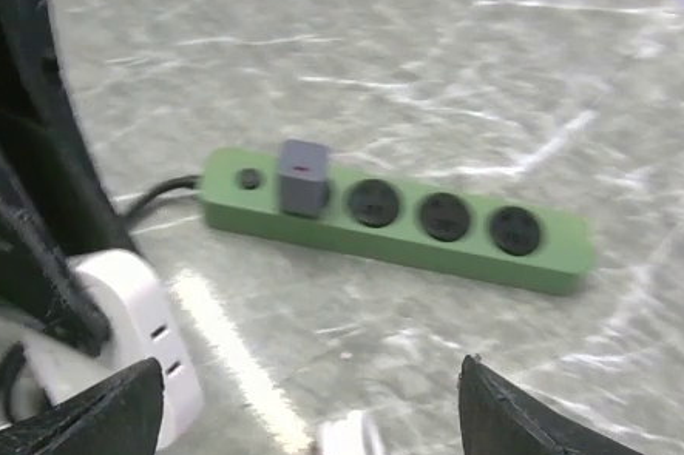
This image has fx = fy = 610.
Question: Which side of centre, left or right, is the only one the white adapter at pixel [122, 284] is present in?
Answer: left

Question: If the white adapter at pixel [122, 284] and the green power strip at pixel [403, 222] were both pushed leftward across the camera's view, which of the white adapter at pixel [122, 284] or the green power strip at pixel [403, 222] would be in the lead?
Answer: the white adapter

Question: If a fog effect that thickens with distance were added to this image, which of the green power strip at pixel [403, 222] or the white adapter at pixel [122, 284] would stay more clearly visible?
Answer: the white adapter

